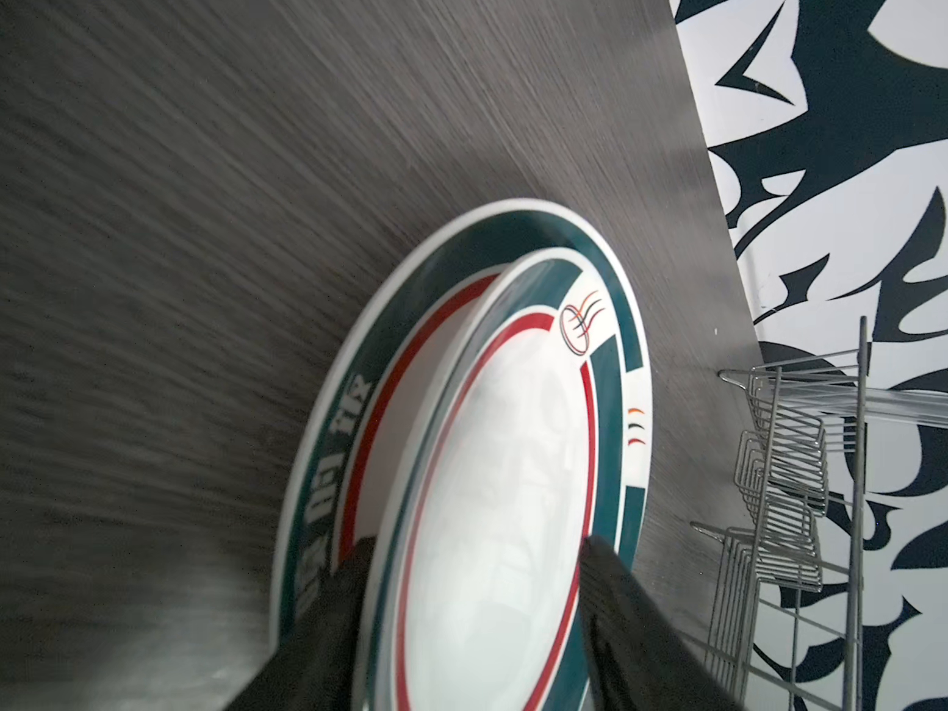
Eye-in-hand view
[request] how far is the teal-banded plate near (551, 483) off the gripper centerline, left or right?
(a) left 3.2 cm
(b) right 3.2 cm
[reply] (b)
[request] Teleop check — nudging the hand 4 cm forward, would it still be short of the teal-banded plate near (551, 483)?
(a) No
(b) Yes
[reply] (b)
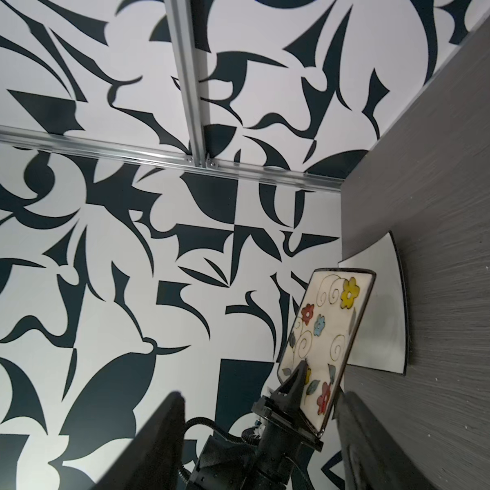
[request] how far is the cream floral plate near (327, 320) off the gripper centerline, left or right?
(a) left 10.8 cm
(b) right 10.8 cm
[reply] (b)
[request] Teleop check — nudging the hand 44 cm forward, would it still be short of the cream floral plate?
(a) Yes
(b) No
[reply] (b)
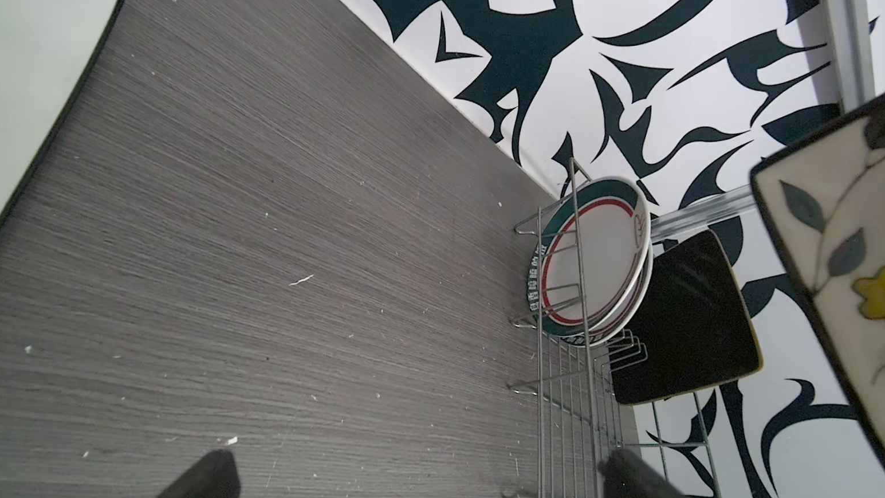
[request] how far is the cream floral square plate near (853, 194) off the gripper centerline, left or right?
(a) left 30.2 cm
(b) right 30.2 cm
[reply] (b)
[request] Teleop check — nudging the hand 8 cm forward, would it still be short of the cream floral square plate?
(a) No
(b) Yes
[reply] (b)
